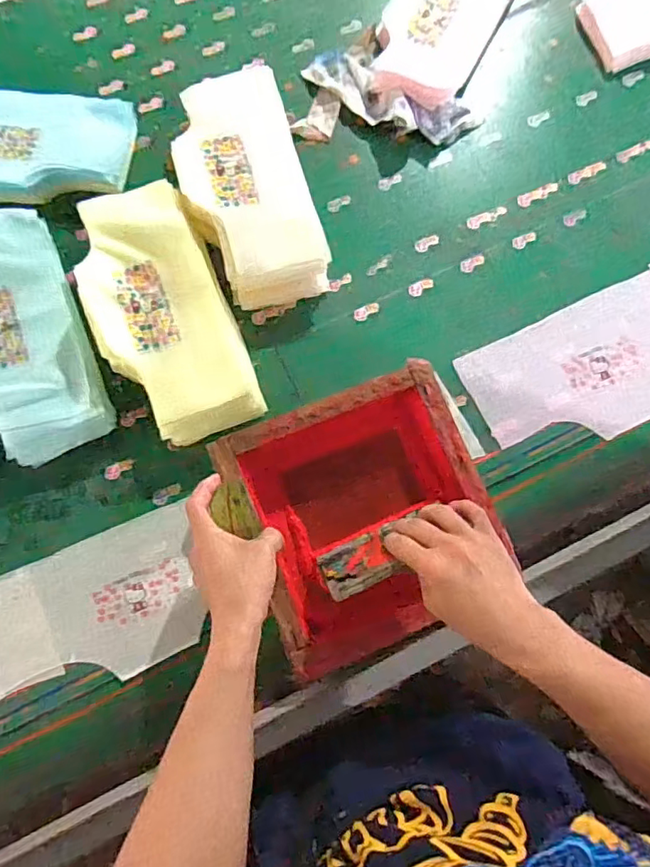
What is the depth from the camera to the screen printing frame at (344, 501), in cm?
56.9
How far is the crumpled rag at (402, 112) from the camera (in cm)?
72.7
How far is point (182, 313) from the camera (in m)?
0.587
